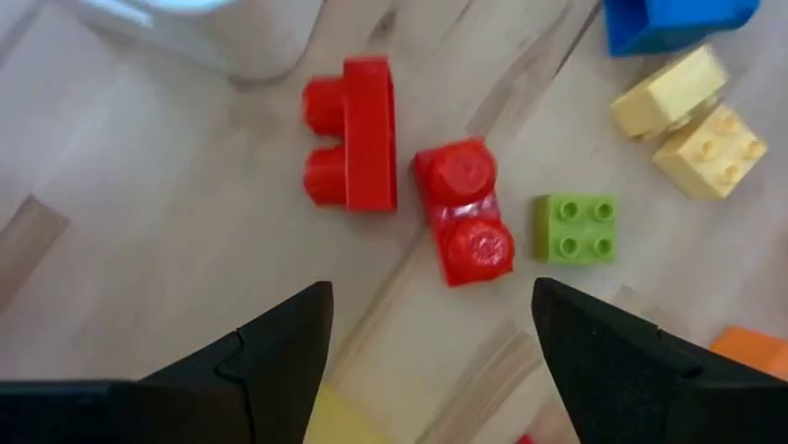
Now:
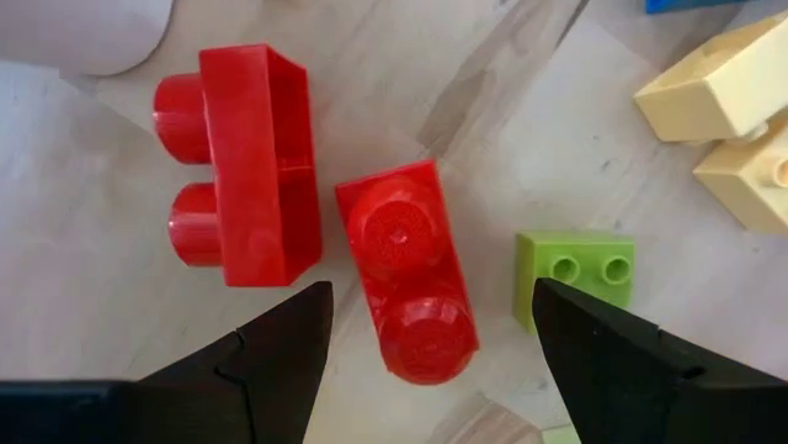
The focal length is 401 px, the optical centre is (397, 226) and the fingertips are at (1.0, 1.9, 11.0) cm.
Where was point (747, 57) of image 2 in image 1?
[672, 74]
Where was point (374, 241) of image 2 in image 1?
[449, 181]
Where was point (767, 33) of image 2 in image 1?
[683, 61]
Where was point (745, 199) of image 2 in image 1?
[686, 172]
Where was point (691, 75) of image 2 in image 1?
[641, 89]
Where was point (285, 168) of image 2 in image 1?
[390, 135]
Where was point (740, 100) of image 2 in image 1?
[671, 99]
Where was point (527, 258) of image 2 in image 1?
[543, 211]
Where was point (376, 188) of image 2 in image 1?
[447, 151]
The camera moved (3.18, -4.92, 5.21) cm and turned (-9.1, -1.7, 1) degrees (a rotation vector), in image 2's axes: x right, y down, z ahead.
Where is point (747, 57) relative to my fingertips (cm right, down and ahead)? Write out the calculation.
Match in image 1: (672, 74)
Lens distortion: small
Without the rotation = (672, 74) rotated by (9.1, 1.7, -1) degrees = (710, -14)
Disparity in y = -14 - 57 = -71 px
Pixels from centre = -14 - 226 = -240 px
Depth = (focal length * move down - pixels from centre * move ahead) / disparity = (401 * (-4.92) - (-240) * 5.21) / (-71) = (-1972.92 - (-1250.4)) / (-71) = -722.52 / (-71) = 10.2 cm
Right of the camera: about 9.1 cm
Down from the camera: about -4.3 cm
From the fingertips = (right, down, depth) - fingertips = (9.1, -4.3, 10.2) - (1.0, 1.9, 11.0) = (8.1, -6.2, -0.8) cm
Between the fingers? no
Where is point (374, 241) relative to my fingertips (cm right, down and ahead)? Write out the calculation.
Match in image 1: (449, 181)
Lens distortion: small
Without the rotation = (449, 181) rotated by (9.1, 1.7, -1) degrees = (462, 113)
Disparity in y = 113 - 241 = -128 px
Pixels from centre = 113 - 226 = -113 px
Depth = (focal length * move down - pixels from centre * move ahead) / disparity = (401 * (-4.92) - (-113) * 5.21) / (-128) = (-1972.92 - (-588.73)) / (-128) = -1384.19 / (-128) = 10.8 cm
Right of the camera = (x - centre x) * depth / focal length = (374 - 397) * 10.8 / 401 = -0.6 cm
Down from the camera = (y - centre y) * depth / focal length = (241 - 226) * 10.8 / 401 = 0.4 cm
From the fingertips = (right, down, depth) - fingertips = (-0.6, 0.4, 10.8) - (1.0, 1.9, 11.0) = (-1.6, -1.5, -0.2) cm
Between the fingers? maybe
